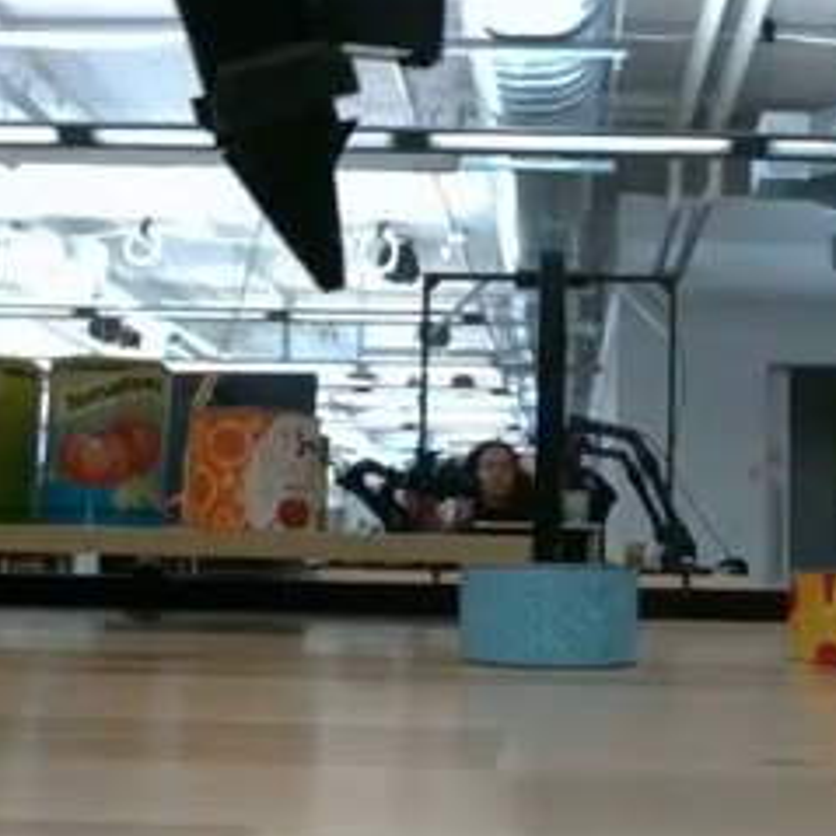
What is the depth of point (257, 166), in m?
0.486
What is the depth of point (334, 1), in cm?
48.3
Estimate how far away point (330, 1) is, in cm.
48.3
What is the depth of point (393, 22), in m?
0.492
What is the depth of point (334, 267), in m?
0.519
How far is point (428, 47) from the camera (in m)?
0.499
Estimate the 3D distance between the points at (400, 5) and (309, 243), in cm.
11.0
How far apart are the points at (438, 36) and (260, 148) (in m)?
0.095
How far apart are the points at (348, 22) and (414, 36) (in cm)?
2.9
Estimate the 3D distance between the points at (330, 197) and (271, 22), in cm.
7.5
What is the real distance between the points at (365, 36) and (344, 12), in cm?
1.3
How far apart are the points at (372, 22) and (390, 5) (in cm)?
1.1
